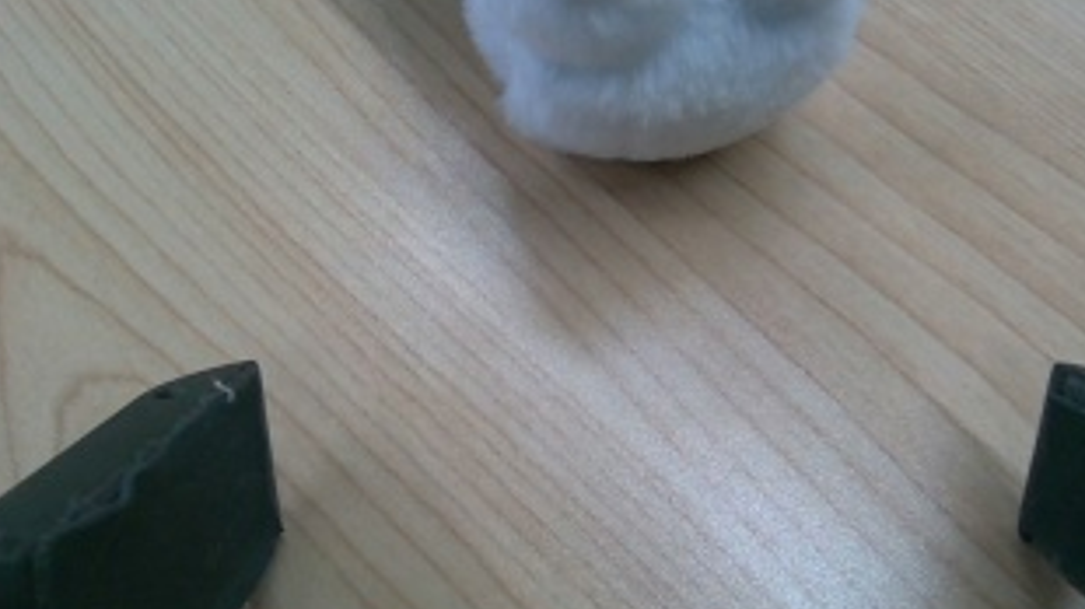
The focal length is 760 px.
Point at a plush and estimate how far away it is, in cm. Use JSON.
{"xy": [659, 33], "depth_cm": 8.6}
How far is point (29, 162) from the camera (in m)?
0.123
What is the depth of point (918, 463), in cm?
10.0
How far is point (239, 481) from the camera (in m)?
0.076
